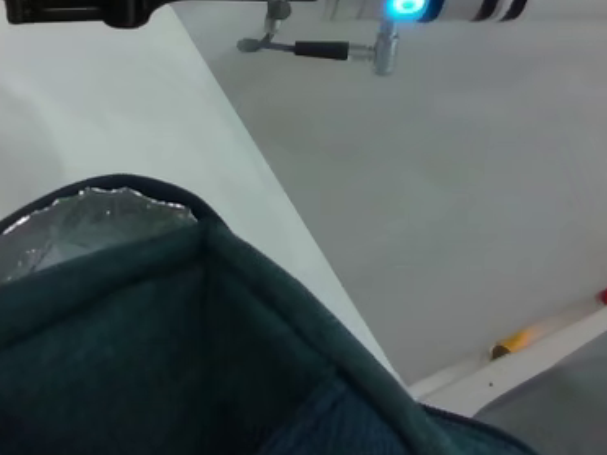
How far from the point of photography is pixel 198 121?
0.760 m

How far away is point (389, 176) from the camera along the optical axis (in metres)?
1.560

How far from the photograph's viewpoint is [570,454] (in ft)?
3.024

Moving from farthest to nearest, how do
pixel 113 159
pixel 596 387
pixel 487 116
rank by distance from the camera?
pixel 487 116 → pixel 596 387 → pixel 113 159

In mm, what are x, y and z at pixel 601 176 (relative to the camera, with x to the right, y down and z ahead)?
(450, -78, 1554)

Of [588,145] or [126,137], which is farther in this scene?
[588,145]

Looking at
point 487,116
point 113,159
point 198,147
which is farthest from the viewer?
point 487,116

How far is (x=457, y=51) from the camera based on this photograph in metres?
1.443

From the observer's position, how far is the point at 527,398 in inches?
38.75

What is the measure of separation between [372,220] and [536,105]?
1.004 feet

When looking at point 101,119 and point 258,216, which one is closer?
point 101,119

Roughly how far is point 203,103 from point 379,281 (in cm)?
92.0

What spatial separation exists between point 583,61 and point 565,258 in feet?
1.097

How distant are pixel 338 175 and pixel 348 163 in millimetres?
25

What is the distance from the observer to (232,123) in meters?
0.817

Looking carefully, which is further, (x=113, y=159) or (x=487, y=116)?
(x=487, y=116)

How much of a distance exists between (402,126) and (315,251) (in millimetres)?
701

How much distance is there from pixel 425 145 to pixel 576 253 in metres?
0.314

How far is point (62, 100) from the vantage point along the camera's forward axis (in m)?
0.593

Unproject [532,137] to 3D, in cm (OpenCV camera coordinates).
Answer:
(34.4, -13.6, 152.7)

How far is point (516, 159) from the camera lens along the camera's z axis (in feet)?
5.065

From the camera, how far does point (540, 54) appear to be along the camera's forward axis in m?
1.458

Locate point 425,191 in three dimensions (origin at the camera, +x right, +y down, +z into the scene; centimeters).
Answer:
(19.0, -5.7, 157.5)
